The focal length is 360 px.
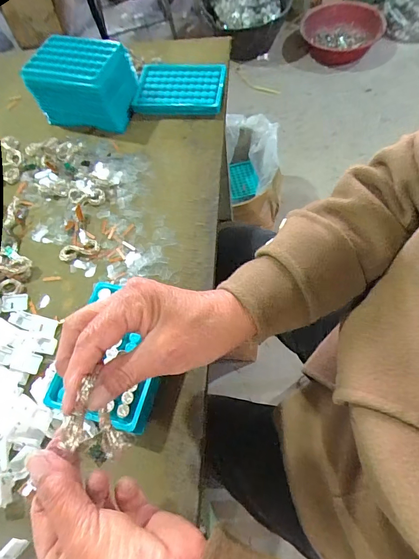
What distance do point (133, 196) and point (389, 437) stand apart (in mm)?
390

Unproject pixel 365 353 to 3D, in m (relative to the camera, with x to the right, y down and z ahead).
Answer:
(0.108, 0.051, 0.249)

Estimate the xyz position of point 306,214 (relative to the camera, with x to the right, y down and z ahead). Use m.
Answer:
(0.080, -0.053, 0.293)

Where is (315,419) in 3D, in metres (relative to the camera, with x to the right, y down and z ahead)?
(0.119, 0.156, 0.400)

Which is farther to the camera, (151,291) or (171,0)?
(171,0)

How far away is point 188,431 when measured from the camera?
339 mm

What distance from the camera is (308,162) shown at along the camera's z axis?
1.41 metres

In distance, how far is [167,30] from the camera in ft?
6.66

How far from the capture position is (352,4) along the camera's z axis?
1689 millimetres

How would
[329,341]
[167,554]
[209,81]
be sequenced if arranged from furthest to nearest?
[209,81], [329,341], [167,554]

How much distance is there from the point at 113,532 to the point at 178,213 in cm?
34.1

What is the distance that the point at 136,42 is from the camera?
184.4 centimetres

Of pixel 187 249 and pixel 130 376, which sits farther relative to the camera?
pixel 187 249

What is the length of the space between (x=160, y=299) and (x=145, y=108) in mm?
405

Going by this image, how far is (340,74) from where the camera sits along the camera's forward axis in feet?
5.40

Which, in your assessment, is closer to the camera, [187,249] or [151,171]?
[187,249]

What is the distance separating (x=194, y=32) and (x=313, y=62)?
26.76 inches

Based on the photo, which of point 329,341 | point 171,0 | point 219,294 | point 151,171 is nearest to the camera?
point 219,294

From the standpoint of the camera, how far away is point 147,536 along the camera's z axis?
20.2 centimetres

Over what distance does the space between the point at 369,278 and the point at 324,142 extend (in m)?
1.33

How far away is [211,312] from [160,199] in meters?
0.26

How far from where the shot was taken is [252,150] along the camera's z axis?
107.0cm

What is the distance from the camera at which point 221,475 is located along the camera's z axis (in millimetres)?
510
